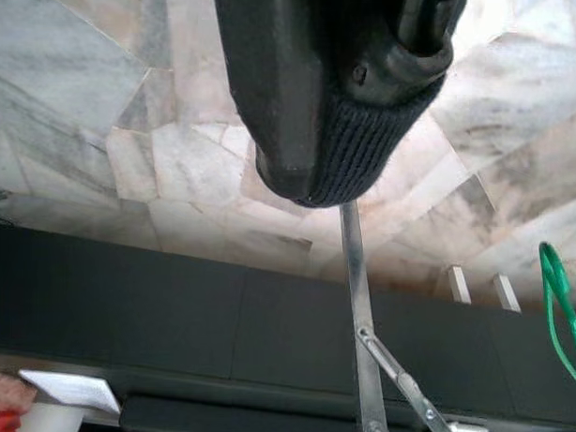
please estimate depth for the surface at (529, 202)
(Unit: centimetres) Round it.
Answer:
111cm
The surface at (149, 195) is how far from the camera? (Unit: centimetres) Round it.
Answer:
119cm
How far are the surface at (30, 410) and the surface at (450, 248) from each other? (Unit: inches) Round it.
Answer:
55in
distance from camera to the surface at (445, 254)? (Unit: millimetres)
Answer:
1315mm
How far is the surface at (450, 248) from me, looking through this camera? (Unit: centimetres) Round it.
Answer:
129cm
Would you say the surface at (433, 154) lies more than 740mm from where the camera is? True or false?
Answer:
True
